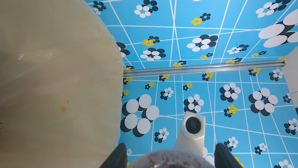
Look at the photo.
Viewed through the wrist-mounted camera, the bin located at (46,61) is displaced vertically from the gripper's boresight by 4 mm up.
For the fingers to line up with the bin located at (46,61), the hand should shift 185 mm to the left.
